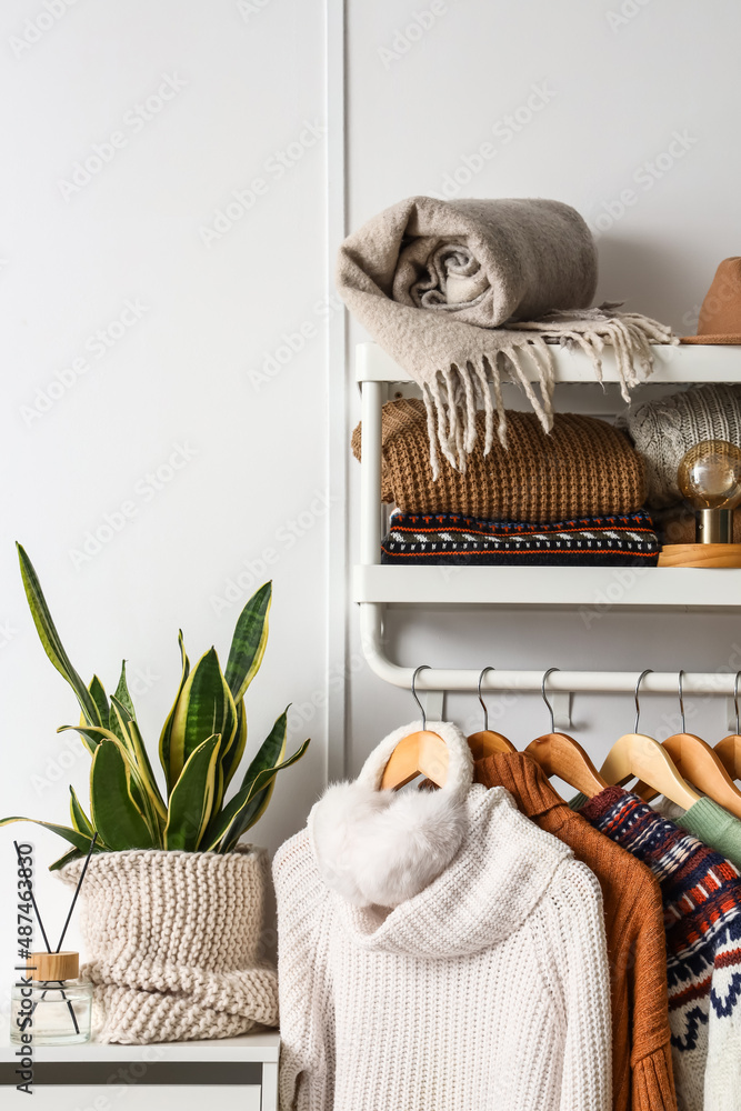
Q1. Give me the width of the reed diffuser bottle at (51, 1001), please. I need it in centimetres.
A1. That'd be about 9.7 centimetres.

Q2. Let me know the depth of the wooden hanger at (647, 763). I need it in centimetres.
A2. About 168.4 centimetres.

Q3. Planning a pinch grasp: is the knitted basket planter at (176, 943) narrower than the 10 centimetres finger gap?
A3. no

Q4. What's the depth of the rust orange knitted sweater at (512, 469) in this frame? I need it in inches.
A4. Roughly 69.6 inches.

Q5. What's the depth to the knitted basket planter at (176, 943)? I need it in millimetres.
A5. About 1720 millimetres.

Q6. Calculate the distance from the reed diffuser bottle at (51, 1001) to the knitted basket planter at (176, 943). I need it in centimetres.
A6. They're about 16.1 centimetres apart.

